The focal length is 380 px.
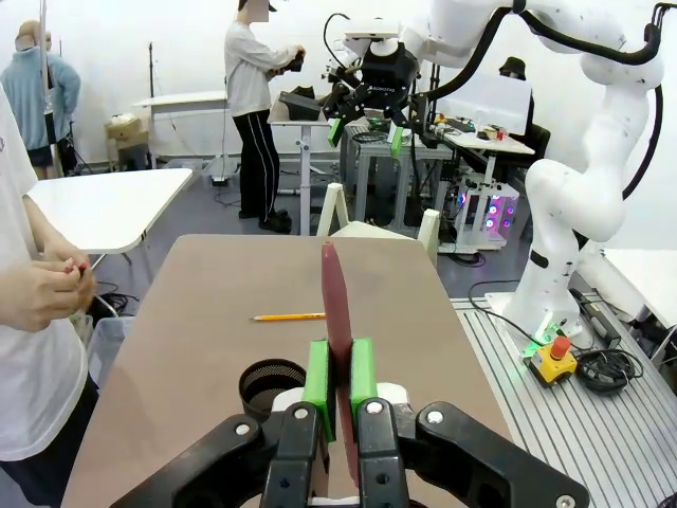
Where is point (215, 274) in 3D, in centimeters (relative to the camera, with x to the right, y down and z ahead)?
(-26.2, 2.5, 76.3)

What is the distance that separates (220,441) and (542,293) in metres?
0.841

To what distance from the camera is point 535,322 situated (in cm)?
80.9

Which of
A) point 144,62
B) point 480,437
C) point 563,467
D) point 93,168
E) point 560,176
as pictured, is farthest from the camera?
point 93,168

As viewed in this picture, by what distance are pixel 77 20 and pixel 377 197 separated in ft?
12.475

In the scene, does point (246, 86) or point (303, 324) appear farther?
point (246, 86)

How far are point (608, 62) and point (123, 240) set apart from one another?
1164 millimetres

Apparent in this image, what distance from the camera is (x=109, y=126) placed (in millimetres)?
3125

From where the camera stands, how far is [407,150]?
7.706ft

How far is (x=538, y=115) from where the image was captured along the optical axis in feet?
10.855

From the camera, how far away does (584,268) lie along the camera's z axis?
248.1cm

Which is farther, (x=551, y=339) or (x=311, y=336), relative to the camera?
(x=551, y=339)

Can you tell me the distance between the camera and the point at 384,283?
0.781 m

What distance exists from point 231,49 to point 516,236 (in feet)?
8.860

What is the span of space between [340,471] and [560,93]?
12.405 feet

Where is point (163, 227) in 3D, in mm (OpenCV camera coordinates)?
(-1455, -288, 2886)

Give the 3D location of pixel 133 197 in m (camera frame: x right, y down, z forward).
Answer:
(-0.661, -0.206, 1.083)

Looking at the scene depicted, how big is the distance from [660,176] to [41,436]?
2975 millimetres

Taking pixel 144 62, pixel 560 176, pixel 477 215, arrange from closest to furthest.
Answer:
1. pixel 560 176
2. pixel 477 215
3. pixel 144 62

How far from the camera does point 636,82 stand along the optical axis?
0.527 m

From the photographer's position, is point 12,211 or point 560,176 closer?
point 12,211

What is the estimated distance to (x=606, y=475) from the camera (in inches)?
20.41

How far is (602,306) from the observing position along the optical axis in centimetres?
94.6
